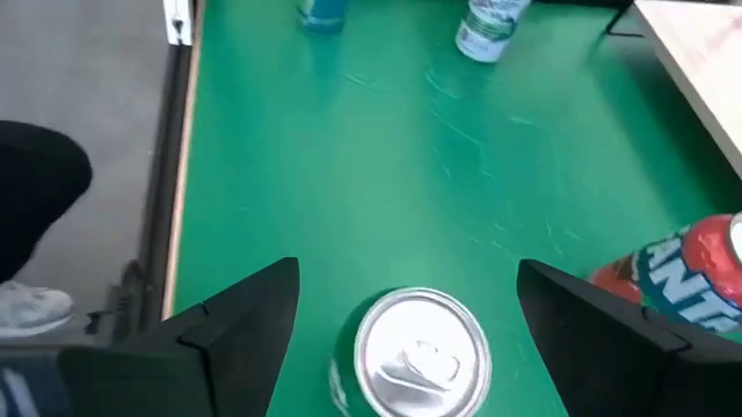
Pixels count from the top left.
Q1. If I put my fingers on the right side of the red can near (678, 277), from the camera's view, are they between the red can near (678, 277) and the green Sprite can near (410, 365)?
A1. no

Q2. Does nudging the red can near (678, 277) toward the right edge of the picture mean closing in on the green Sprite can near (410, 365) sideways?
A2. no

